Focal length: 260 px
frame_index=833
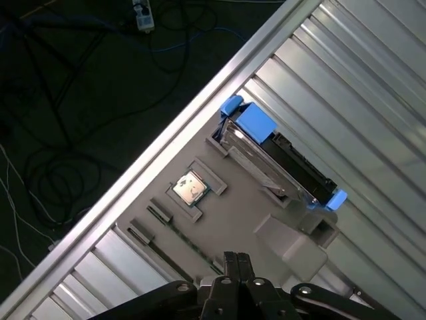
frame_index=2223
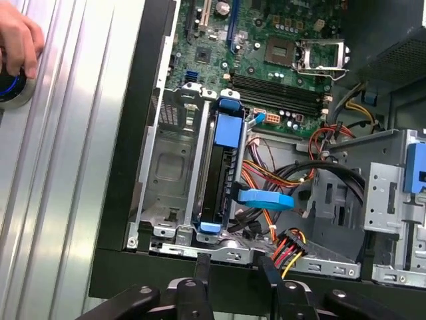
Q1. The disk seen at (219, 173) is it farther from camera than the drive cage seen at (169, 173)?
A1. No

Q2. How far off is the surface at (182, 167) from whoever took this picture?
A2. About 37.6 centimetres.

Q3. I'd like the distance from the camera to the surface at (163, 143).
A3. 37.5 centimetres from the camera.

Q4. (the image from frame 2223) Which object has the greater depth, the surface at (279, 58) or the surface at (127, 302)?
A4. The surface at (279, 58) lies farther out.

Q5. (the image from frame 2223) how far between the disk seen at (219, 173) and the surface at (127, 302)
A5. Approximately 14.5 centimetres.

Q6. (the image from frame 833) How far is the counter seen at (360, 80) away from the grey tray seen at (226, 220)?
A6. Approximately 26.5 centimetres.

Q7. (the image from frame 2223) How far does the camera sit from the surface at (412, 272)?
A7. Looks like 23.0 centimetres.

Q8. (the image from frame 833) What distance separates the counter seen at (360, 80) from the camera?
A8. Somewhere near 35.9 centimetres.

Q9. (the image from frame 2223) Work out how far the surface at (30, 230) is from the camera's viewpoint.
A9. That's 34.5 centimetres.

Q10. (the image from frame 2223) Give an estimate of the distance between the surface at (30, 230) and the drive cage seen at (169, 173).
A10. Around 19.8 centimetres.

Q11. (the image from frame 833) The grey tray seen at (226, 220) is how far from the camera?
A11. 34.2 centimetres or so.

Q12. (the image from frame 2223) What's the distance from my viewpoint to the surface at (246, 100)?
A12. It's 37.1 centimetres away.

